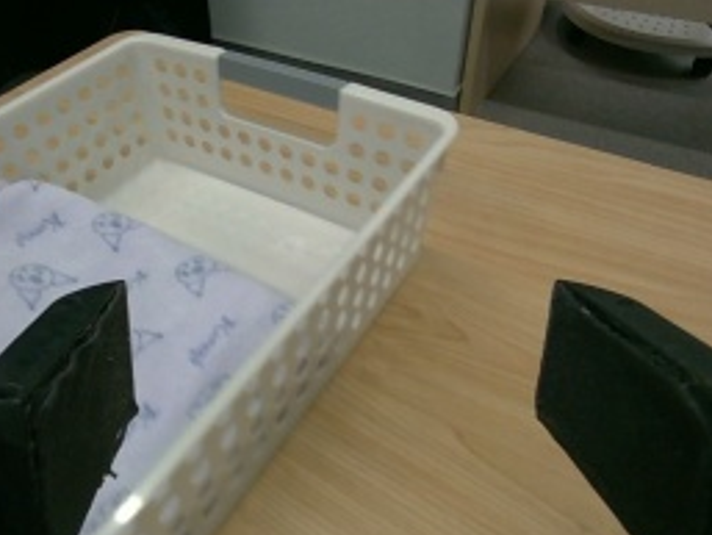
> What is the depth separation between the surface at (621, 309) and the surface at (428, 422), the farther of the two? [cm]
17.4 cm.
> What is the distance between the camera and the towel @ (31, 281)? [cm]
25.6 cm.
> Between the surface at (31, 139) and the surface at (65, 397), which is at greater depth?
The surface at (31, 139).
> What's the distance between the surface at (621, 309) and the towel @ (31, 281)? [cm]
24.8 cm.
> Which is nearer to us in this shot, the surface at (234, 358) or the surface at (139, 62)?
The surface at (234, 358).
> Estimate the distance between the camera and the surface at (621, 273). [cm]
32.9 cm.
